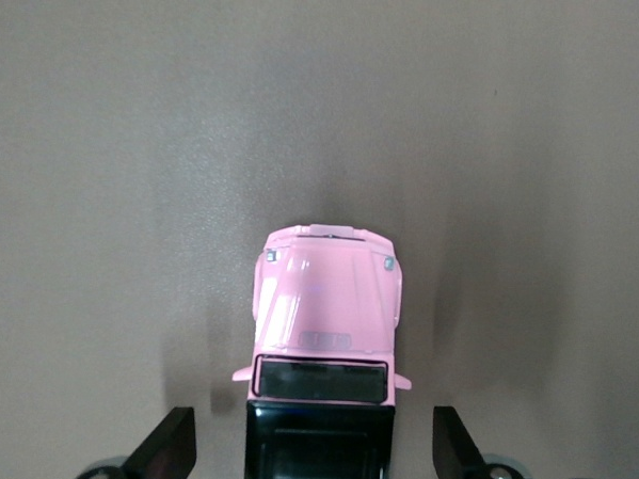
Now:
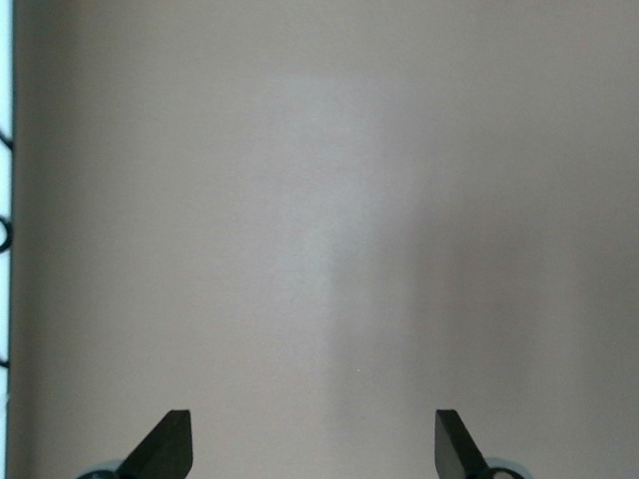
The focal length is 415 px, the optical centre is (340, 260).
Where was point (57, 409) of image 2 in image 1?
out of view
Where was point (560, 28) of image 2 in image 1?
out of view
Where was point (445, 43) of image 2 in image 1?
[130, 20]
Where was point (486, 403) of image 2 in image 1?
out of view
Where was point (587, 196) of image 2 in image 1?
[478, 357]
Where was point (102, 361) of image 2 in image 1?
out of view
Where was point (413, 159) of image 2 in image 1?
[83, 297]
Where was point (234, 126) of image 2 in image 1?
out of view
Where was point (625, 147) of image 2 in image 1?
[550, 247]
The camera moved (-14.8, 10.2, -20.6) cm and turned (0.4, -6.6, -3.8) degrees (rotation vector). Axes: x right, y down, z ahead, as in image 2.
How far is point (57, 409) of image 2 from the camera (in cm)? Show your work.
Same point in image 1: out of view, so can't triangulate
Depth by eye ≈ 41.7 cm
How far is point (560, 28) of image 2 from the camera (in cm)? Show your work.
Same point in image 1: out of view, so can't triangulate
Depth by eye ≈ 35.9 cm
